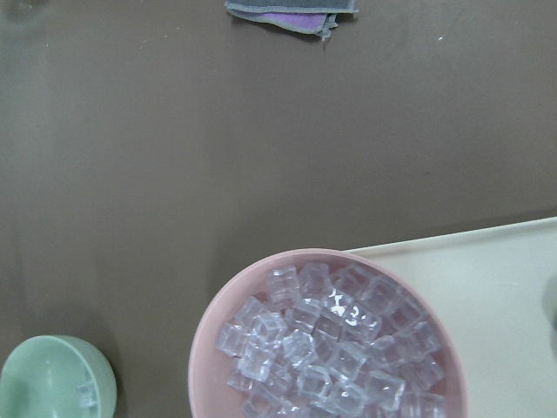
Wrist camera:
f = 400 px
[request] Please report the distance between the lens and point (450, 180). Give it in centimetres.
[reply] About 35.4 cm from the camera.
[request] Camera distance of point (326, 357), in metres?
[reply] Maybe 0.317 m.
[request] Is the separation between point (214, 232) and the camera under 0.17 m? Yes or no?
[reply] No
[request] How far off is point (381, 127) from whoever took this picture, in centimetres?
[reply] 37.5 cm.
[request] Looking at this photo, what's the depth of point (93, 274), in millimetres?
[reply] The depth is 462 mm.
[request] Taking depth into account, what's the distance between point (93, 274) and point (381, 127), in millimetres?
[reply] It comes to 355 mm.
